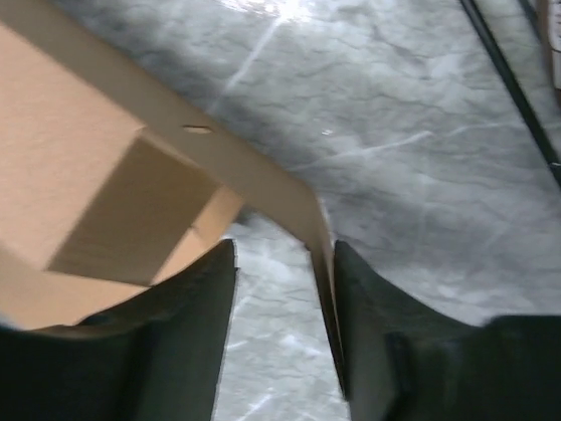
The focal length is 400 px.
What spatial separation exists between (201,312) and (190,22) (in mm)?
141

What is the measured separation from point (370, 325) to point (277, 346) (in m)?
0.16

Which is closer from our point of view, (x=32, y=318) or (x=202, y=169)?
(x=202, y=169)

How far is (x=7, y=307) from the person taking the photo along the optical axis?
268 millimetres

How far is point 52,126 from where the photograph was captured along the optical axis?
11.1 cm

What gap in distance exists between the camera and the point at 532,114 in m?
0.16

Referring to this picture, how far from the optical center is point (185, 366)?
91 mm

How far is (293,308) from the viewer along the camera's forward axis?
22.1 centimetres

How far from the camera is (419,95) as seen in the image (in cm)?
17.1

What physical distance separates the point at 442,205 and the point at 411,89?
0.06 meters

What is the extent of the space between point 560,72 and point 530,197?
0.07 meters

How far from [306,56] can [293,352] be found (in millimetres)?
161

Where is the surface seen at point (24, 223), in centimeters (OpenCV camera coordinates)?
(-7.0, 0.4, 11.1)

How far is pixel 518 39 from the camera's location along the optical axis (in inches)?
6.10

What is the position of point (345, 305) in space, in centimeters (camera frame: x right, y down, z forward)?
(1.9, 2.8, 11.8)

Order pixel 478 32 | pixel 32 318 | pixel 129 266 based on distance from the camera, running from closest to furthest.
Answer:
pixel 129 266 < pixel 478 32 < pixel 32 318

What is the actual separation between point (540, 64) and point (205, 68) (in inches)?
5.78

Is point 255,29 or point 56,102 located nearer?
point 56,102

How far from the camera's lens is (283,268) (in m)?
0.21

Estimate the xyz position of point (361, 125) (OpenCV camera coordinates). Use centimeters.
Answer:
(3.7, -4.0, 18.1)

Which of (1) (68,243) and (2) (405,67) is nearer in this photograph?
(1) (68,243)

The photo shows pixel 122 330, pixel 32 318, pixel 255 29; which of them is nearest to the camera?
pixel 122 330

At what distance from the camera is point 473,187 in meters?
0.18
